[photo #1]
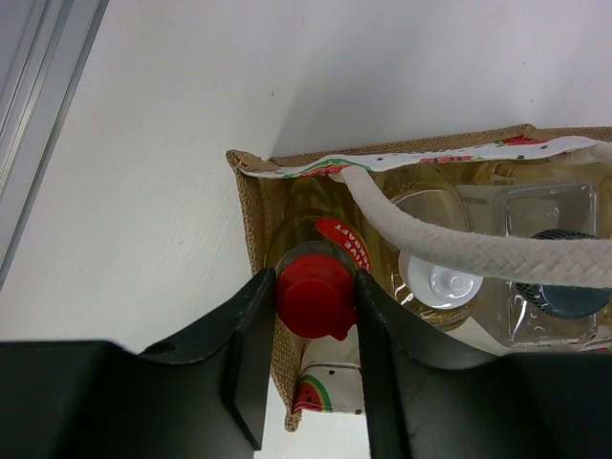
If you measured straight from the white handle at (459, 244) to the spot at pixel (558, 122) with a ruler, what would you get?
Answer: 29.0 cm
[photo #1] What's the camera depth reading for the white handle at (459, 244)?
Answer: 9.4 cm
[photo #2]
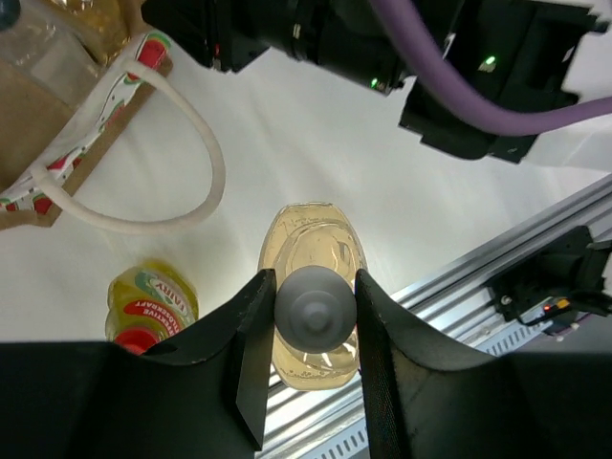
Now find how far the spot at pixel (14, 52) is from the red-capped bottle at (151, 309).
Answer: 19.4 cm
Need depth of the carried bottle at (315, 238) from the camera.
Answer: 15.9 cm
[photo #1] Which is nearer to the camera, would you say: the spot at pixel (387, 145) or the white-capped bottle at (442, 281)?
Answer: The white-capped bottle at (442, 281)
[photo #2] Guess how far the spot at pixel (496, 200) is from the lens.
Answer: 53.9 cm
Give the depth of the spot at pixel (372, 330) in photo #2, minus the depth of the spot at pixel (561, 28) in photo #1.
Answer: -20.5 cm
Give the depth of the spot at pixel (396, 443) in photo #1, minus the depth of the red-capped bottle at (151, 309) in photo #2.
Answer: -20.4 cm
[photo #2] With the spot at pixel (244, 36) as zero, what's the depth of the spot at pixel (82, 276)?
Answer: 14.7 cm
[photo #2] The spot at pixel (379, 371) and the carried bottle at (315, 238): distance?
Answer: 8.2 cm
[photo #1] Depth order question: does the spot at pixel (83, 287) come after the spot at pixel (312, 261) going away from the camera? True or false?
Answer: True
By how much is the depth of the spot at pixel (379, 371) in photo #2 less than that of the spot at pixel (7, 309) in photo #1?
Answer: 26.4 cm
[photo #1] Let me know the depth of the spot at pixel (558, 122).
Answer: 30.9 cm
